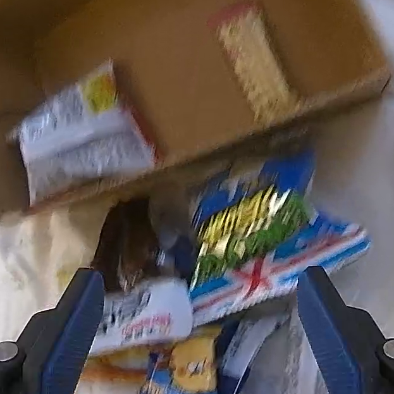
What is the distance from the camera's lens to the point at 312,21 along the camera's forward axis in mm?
242

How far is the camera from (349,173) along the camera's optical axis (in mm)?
223

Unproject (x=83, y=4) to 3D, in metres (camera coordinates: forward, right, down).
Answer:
(0.314, -0.104, -0.174)

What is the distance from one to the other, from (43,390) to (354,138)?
0.216m

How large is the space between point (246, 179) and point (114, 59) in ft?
0.591

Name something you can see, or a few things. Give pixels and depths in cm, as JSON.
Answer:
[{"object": "tan wafer bar", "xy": [256, 65], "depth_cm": 25.4}, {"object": "box", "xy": [349, 70], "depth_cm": 23.3}]

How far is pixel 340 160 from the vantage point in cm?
22.7

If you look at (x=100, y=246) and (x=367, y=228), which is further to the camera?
(x=100, y=246)

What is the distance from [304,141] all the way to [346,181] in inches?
1.44

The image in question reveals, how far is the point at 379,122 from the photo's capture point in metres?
0.218

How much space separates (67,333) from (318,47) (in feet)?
0.770

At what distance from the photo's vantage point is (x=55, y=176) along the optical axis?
270 millimetres

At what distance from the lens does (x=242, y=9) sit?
260 millimetres

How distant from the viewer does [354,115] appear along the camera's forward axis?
22.8cm

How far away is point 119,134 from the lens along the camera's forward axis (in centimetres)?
27.6

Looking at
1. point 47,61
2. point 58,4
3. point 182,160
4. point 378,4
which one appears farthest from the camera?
point 47,61

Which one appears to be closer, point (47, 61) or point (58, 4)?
point (58, 4)

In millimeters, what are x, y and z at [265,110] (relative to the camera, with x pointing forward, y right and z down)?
(257, 46, -58)
